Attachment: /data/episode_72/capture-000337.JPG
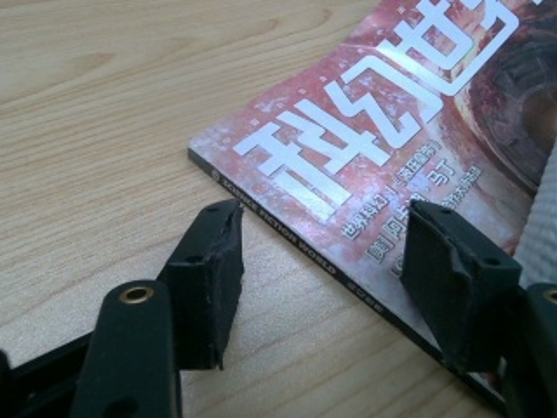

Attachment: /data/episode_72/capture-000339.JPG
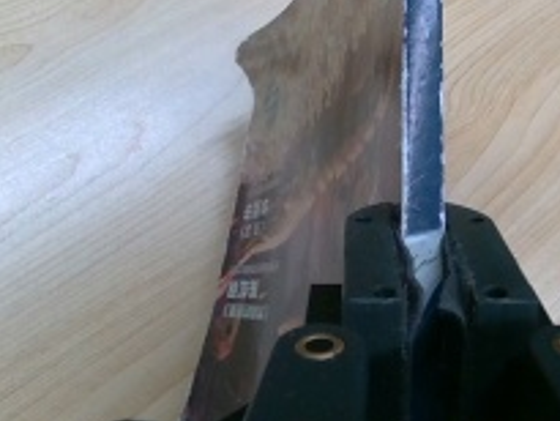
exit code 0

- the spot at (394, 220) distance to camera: 3.7 inches.
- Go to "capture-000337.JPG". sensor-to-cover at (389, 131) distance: 5.5 inches.
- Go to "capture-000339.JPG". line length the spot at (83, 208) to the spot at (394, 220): 8.6 inches.
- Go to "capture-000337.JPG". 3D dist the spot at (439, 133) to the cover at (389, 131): 0.7 inches.
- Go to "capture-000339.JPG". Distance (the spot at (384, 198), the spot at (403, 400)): 1.5 inches.
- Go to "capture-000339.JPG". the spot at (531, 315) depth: 2.8 inches.
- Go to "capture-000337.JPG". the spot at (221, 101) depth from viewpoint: 5.9 inches.
